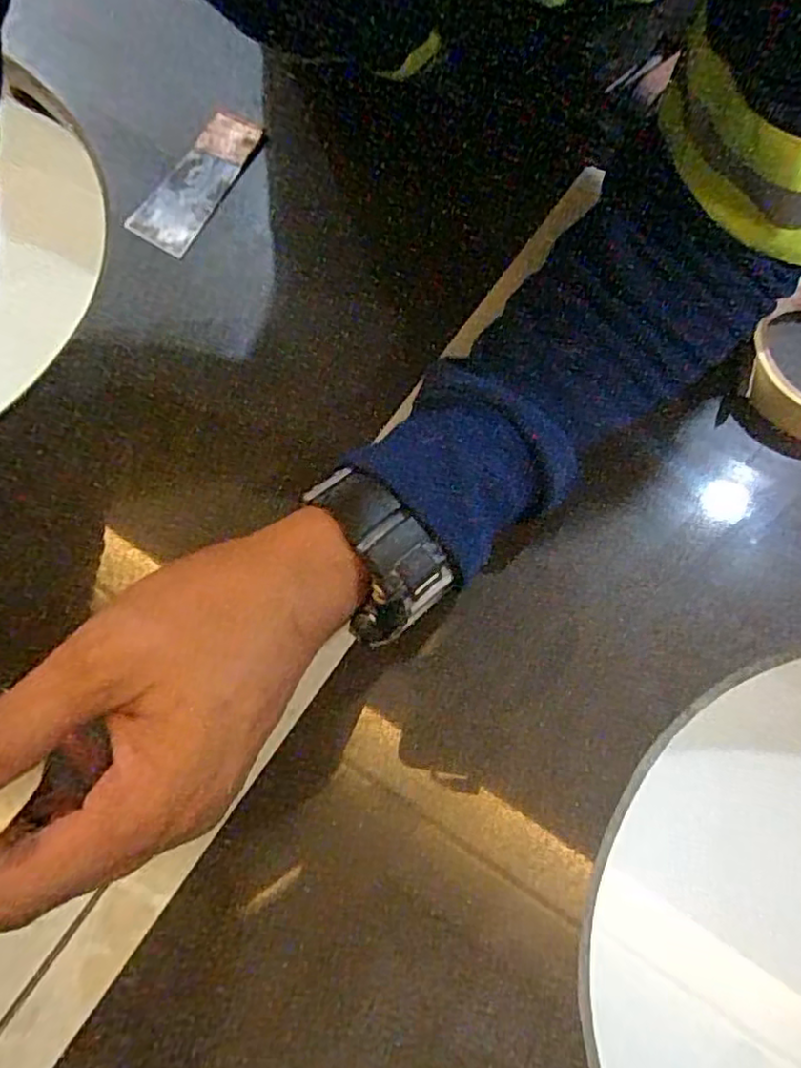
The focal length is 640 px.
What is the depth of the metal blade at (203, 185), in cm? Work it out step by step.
Endpoints: (240, 116), (149, 244)
Physical span ≈ 9.2 cm
Span in pixels = √((240 − 149)² + (244 − 116)²) = 157 px
Depth = focal length × physical span / span in pixels = 640 × 9.2 / 157 = 37.5 cm
